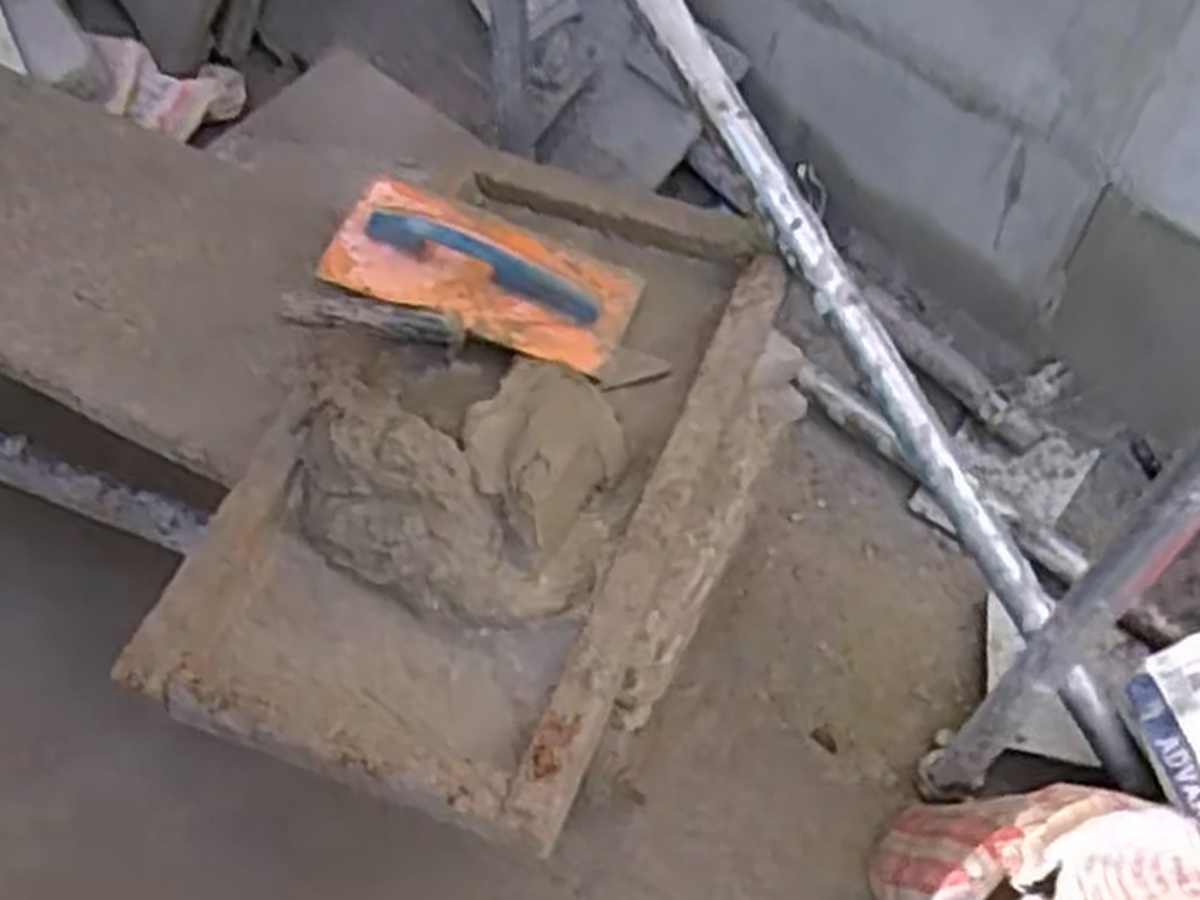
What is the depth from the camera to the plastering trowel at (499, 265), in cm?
126.4
